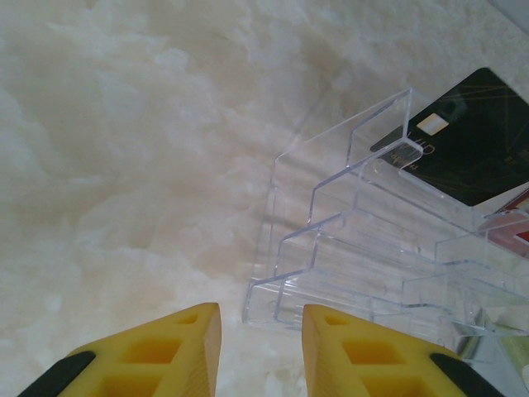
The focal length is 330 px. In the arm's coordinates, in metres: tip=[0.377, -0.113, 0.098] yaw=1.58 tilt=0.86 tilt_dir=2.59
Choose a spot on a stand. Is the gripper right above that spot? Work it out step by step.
Stand: at (355, 248)
Spot straight below the gripper: (174, 302)
Error right in the picture ≈ 0.127 m
Error up in the picture ≈ 0.034 m
Picture right, in the arm's axes = (cos(yaw), sin(yaw)) = (cos(1.58), sin(1.58)) = (-0.009, 1.000)
Picture up, in the arm's axes = (-sin(yaw), cos(yaw)) = (-1.000, -0.009)
Move = error right × picture right + error up × picture up = 0.127 × (-0.009, 1.000) + 0.034 × (-1.000, -0.009) = (-0.035, 0.127) m
New position = tip + move = (0.377, -0.113) + (-0.035, 0.127) = (0.342, 0.014) m
Length of the move = √((-0.035)² + 0.127²) = 0.132 m
Lined up (within 0.02 m)? 0.132 ≥ 0.02, so no
